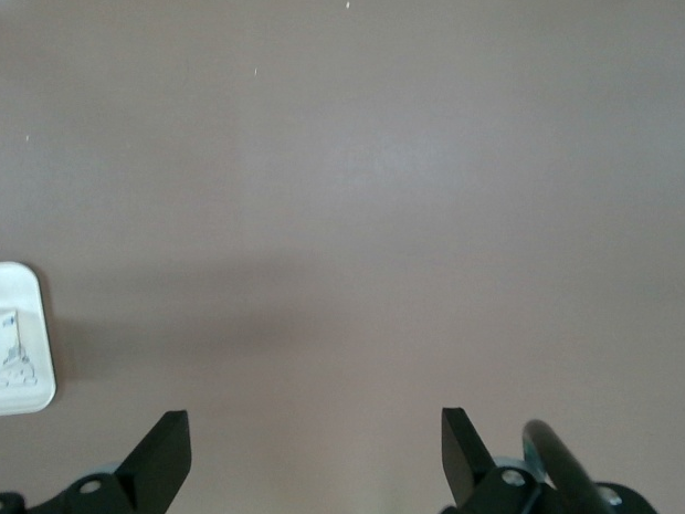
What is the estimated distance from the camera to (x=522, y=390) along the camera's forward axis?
677mm

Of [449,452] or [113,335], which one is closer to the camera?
[449,452]

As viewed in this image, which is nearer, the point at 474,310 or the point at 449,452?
the point at 449,452

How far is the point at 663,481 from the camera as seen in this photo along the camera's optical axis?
713 millimetres

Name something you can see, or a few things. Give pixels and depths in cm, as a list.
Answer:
- tray (17, 380): 62.1 cm

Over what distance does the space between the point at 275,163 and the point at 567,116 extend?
43.4 centimetres

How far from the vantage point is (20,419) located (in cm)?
63.4

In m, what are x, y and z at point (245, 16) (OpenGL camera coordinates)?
(-0.132, 0.330, -0.584)

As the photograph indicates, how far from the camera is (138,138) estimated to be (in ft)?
1.955

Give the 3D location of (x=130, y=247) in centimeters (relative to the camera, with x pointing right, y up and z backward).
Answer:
(-30.4, 1.4, -61.3)

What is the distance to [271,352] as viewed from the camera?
64.4 cm

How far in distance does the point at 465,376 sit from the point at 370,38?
0.522 metres

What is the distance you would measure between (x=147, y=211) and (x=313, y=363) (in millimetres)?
328

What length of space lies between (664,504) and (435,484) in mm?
401

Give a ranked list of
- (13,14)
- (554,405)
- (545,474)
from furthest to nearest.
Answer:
(554,405), (13,14), (545,474)

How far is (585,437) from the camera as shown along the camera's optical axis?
0.694 meters

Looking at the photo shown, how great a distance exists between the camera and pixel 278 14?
58.7 centimetres

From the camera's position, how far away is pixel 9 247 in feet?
1.976
